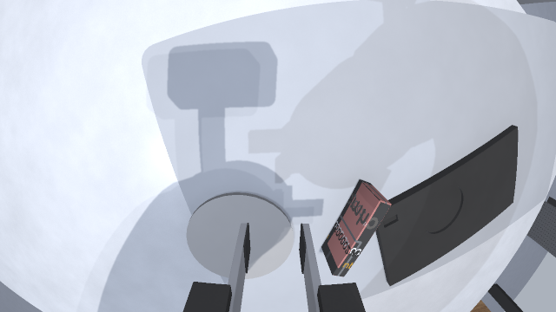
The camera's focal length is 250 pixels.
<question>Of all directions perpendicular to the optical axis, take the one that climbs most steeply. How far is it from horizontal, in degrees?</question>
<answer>19</answer>
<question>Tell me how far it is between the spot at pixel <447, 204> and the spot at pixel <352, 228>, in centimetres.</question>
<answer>11</answer>
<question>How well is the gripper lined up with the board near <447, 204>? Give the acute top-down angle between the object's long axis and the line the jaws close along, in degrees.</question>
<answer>24</answer>
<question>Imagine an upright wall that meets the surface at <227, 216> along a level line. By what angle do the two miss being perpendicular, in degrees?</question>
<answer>0</answer>
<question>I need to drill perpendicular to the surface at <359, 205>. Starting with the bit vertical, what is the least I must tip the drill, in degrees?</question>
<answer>90</answer>
